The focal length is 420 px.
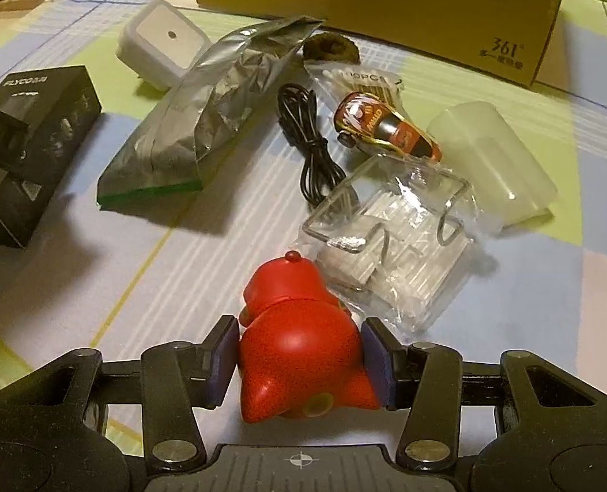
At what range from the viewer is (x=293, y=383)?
0.122m

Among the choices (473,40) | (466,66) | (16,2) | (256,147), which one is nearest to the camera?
(256,147)

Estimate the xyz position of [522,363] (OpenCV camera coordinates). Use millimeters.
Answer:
(47, 26, 82)

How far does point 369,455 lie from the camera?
0.059 meters

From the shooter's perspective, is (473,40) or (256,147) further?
(473,40)

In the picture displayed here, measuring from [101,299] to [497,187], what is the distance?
0.220 m

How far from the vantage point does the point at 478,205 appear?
0.229 m

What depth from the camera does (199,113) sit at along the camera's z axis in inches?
8.55

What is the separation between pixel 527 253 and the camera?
0.218 meters

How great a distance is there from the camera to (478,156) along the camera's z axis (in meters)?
0.229

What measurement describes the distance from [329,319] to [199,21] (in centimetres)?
35.7

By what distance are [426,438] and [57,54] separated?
451mm

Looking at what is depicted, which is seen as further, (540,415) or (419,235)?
(419,235)

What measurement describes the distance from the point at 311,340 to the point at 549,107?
0.295m

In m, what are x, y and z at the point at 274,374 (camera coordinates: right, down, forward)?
(-0.008, 0.038, 0.122)

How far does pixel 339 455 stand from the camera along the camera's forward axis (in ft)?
0.195

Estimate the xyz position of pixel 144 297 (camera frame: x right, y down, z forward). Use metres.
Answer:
(-0.079, 0.026, 0.205)

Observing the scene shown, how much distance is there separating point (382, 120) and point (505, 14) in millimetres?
158

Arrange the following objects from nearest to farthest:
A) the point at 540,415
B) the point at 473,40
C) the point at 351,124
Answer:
the point at 540,415 < the point at 351,124 < the point at 473,40

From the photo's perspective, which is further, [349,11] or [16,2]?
[16,2]

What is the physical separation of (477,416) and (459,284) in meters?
0.069

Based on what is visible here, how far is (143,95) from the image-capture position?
30.0cm

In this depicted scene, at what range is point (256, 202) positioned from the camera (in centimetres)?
23.9
